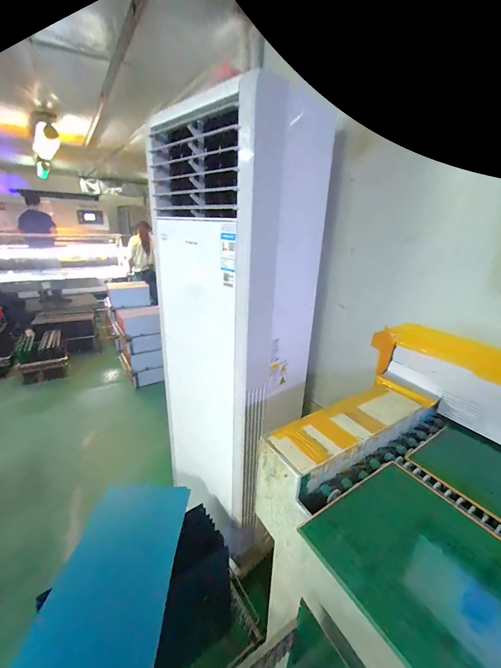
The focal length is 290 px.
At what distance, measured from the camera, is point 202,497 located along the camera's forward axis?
1473 millimetres

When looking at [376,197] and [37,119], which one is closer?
[376,197]

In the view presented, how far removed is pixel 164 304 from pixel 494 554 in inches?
48.46

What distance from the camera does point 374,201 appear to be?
999 mm

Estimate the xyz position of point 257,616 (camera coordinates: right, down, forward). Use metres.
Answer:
(0.025, 1.025, 1.044)

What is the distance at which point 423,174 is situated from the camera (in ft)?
2.95

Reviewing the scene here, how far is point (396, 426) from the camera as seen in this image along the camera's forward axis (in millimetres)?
848

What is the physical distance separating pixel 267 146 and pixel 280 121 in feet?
0.20

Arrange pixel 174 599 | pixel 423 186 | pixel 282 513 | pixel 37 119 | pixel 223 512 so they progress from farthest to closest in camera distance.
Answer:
1. pixel 37 119
2. pixel 223 512
3. pixel 174 599
4. pixel 423 186
5. pixel 282 513

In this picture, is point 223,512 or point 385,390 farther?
point 223,512

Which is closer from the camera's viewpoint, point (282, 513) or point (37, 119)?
point (282, 513)

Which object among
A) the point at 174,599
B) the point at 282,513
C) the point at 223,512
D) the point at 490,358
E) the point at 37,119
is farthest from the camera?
the point at 37,119

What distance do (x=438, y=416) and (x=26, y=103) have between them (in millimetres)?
2512

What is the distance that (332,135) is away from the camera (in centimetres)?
82.4

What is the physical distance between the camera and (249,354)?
3.138 feet

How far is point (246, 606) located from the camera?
3.459 ft

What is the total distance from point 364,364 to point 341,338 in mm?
143

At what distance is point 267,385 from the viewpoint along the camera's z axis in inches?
41.02

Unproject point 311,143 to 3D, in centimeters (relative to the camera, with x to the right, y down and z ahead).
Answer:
(16.8, -52.2, 78.7)

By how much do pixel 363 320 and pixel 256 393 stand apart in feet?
1.73

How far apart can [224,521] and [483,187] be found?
1669mm

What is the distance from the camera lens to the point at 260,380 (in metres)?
1.02

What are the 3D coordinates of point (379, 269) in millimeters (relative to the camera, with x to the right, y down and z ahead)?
(478, -239, 1070)
